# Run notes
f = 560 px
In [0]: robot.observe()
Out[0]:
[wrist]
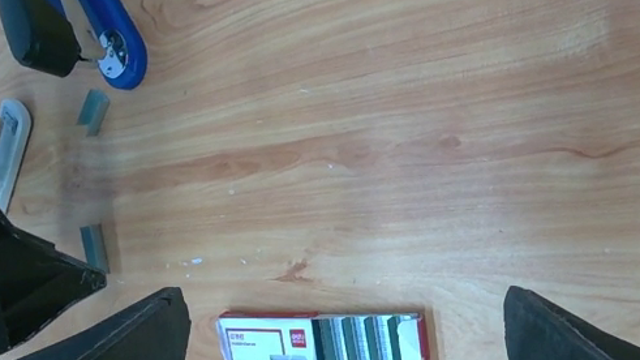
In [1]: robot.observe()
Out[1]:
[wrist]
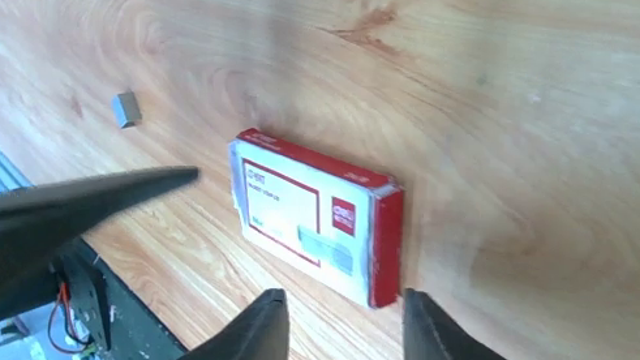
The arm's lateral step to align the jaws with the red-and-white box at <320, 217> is 2 mm to the left.
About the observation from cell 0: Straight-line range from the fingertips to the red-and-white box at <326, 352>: 153 mm.
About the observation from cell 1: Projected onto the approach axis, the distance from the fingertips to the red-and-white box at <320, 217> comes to 31 mm.
